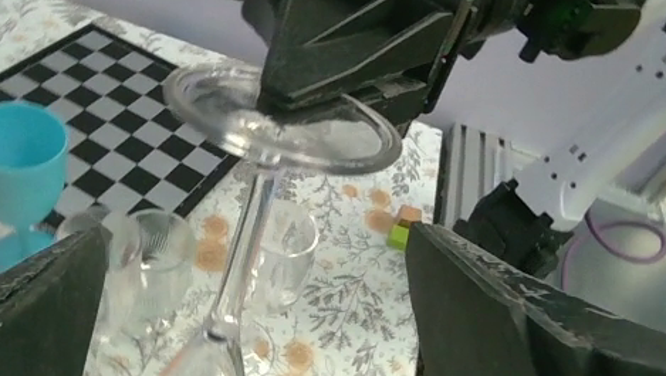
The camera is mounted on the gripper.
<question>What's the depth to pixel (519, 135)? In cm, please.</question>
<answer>94.7 centimeters.</answer>
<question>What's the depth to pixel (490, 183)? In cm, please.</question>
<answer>86.4 centimeters.</answer>
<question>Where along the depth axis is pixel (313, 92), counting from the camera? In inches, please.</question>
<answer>7.5 inches.</answer>
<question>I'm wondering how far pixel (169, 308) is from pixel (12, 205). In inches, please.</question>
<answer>6.9 inches.</answer>
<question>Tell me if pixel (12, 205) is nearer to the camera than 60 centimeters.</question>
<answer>Yes.</answer>
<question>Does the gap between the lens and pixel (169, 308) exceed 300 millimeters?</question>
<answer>Yes.</answer>
